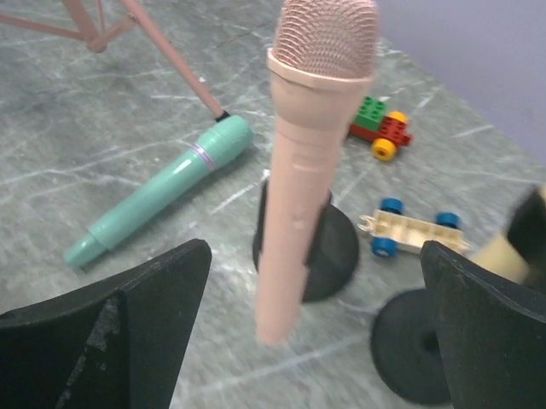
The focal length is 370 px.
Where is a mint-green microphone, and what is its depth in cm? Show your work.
Location: (223, 142)
Opposite edges: (67, 262), (248, 124)
Size in pixels = √((248 - 67)² + (262 - 124)²) = 228 px
Physical size ≈ 23.3 cm
Depth = focal length × physical size / size in pixels = 370 × 23.3 / 228 = 37.8 cm
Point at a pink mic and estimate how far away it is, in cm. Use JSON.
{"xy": [321, 54], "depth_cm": 15.0}
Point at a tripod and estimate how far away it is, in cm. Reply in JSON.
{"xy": [97, 37], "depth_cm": 43.5}
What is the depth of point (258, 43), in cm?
54.8
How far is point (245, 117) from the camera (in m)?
0.484
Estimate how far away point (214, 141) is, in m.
0.414
